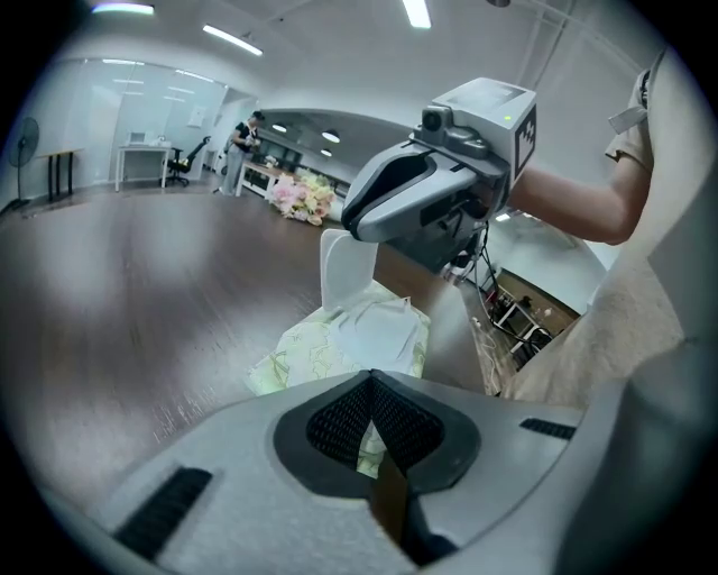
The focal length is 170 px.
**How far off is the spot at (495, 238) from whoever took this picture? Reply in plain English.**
The camera is 4.104 meters from the spot at (495, 238).

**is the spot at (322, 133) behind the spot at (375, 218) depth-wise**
Yep.

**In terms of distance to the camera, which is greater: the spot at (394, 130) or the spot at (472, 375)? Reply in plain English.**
The spot at (394, 130) lies farther out.

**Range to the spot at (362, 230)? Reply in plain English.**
Approximately 0.117 meters.

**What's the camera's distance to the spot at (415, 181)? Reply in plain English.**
Its depth is about 0.114 meters.

